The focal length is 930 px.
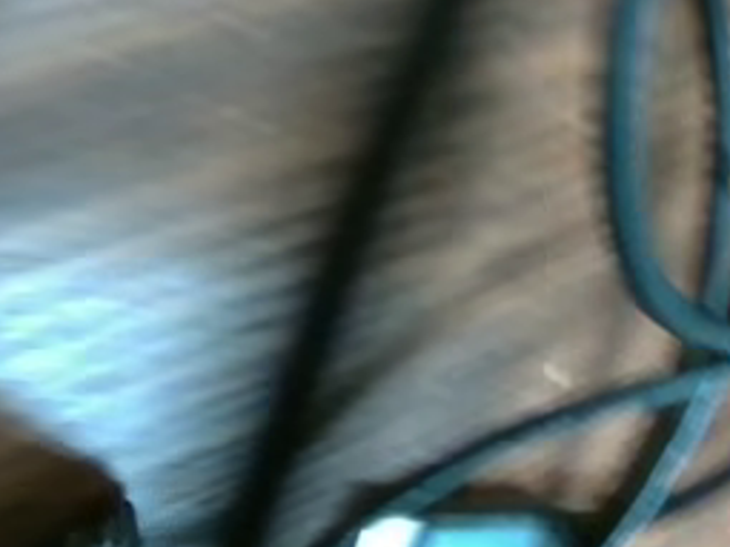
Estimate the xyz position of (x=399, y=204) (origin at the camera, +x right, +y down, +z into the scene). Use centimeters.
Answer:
(0.4, -0.7, 9.7)

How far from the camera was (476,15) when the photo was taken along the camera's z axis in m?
0.090

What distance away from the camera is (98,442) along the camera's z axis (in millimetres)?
93

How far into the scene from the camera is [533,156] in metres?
0.104

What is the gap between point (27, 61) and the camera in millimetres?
72

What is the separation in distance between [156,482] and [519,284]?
0.155 feet

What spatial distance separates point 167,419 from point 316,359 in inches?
0.65

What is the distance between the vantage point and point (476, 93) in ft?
0.312

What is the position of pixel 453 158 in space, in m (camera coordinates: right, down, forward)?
(0.010, -0.012, 0.098)

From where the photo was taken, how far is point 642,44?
104mm

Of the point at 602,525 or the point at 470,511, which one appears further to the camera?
the point at 602,525

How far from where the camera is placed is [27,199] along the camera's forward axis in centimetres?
7.7

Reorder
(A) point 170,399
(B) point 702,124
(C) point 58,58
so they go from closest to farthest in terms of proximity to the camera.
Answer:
(C) point 58,58 → (A) point 170,399 → (B) point 702,124

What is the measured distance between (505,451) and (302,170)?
58mm

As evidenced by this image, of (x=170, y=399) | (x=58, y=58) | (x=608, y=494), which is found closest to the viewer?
(x=58, y=58)

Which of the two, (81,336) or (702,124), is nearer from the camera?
(81,336)

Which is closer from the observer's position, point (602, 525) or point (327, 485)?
point (327, 485)

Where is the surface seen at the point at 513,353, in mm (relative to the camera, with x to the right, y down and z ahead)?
(19, 10, 119)

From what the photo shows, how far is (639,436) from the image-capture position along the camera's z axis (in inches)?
5.76

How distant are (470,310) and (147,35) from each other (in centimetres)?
5.2

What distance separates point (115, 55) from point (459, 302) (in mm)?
51

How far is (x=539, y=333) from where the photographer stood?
12.0 centimetres

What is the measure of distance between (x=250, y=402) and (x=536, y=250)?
3.8cm
